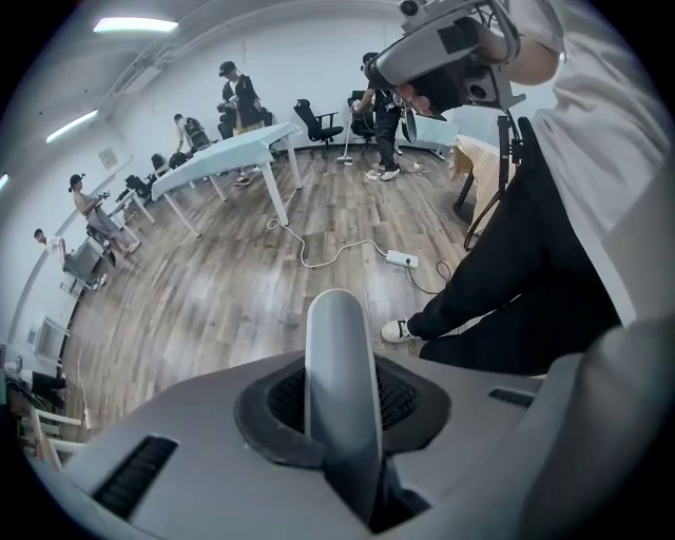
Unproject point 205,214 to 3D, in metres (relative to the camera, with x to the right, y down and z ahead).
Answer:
(-1.796, -0.744, 1.712)

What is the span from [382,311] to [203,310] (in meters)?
1.236

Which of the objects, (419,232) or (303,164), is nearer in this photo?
(419,232)

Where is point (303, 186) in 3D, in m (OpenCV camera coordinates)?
(-0.448, -1.058, 1.851)

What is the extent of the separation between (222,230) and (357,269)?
1471 mm

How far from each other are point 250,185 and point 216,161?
141.5 cm

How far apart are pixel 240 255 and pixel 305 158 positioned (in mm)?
2335

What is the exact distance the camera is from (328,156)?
2.518 metres

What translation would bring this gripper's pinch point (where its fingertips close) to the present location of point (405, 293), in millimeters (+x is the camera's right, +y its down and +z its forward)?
(415, 99, 851)

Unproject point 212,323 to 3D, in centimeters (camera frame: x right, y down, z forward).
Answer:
(-84.4, 35.9, 87.5)

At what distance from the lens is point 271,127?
1.144 m

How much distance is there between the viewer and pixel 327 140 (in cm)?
258.6

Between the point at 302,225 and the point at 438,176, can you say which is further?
the point at 438,176

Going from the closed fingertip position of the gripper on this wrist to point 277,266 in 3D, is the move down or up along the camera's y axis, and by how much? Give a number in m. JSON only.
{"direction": "up", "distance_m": 0.079}

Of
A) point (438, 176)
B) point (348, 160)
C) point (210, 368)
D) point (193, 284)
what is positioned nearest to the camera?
point (210, 368)

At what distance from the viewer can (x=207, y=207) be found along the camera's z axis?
183.2cm

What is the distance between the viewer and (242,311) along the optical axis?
92.4cm

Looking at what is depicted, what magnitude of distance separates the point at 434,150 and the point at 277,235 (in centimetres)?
373.6

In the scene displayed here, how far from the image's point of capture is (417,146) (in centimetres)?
272.2

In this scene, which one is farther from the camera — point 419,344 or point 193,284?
point 193,284

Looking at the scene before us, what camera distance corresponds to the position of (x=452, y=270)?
1.037 meters

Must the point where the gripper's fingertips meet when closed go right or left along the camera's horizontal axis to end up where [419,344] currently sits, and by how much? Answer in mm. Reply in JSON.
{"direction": "right", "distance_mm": 435}

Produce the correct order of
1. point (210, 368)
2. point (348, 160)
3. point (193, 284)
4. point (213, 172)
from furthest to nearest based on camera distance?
1. point (348, 160)
2. point (193, 284)
3. point (213, 172)
4. point (210, 368)

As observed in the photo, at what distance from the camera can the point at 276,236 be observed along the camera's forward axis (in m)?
1.321

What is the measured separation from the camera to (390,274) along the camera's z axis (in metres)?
1.048

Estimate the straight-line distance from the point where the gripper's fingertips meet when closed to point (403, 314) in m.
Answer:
0.885

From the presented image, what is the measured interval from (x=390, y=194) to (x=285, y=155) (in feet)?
8.295
